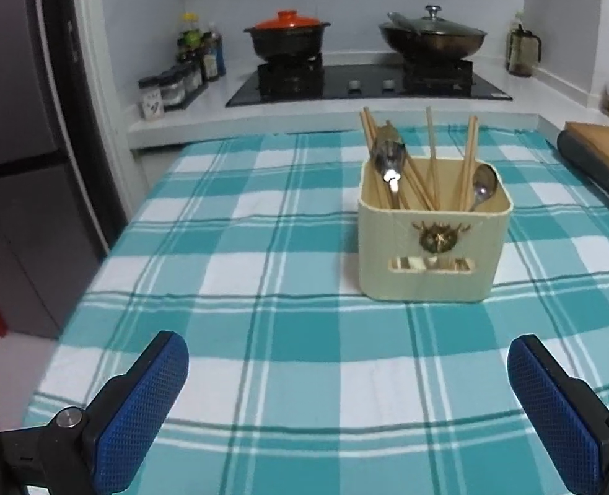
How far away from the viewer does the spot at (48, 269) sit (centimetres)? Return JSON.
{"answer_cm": 107.9}
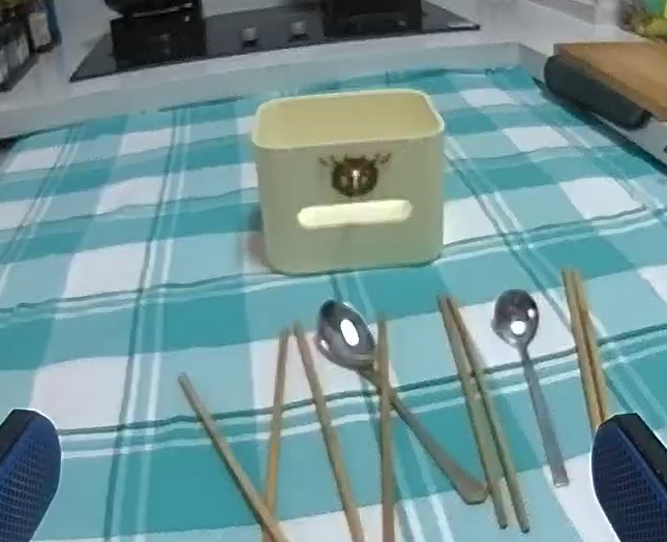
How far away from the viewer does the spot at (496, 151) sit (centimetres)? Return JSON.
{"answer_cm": 75.7}
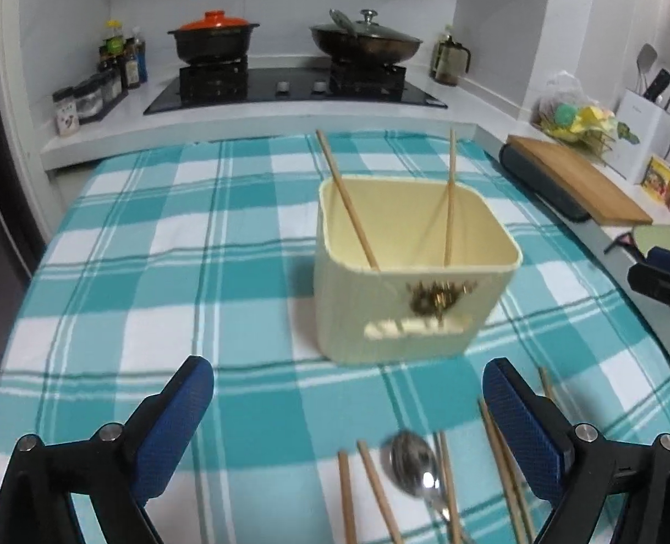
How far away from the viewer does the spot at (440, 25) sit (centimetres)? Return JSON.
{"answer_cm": 98.6}
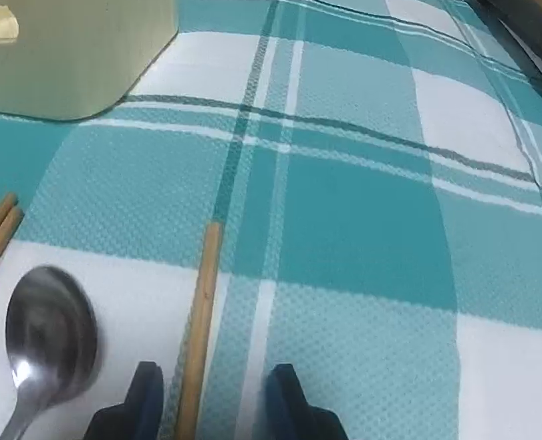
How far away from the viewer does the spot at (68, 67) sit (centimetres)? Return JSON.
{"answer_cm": 15.5}
